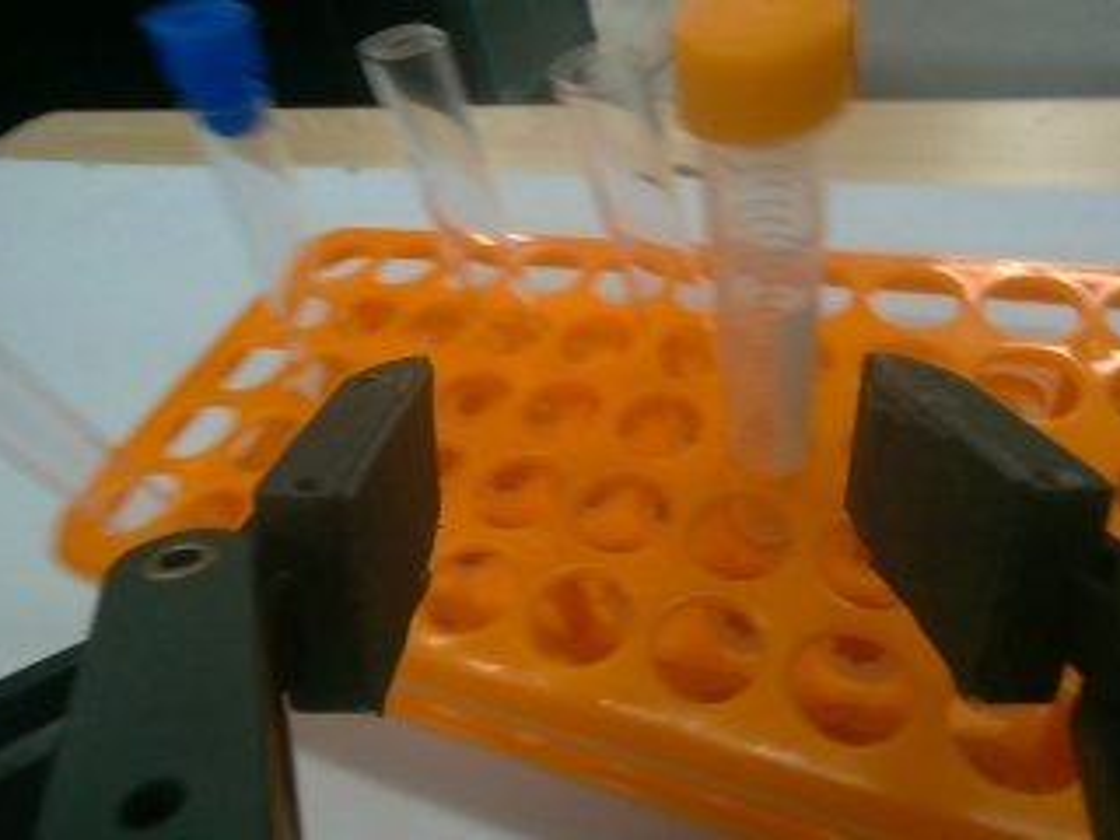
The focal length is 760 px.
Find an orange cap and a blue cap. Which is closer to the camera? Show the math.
Orange cap: at (764, 50), depth ≈ 8.2 cm
Blue cap: at (211, 43), depth ≈ 13.0 cm
Compare the depths: 8.2 < 13.0
Closer: orange cap
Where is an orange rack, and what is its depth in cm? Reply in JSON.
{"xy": [670, 645], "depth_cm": 12.4}
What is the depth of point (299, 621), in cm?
7.3
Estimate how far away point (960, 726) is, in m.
0.108
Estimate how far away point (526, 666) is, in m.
0.127
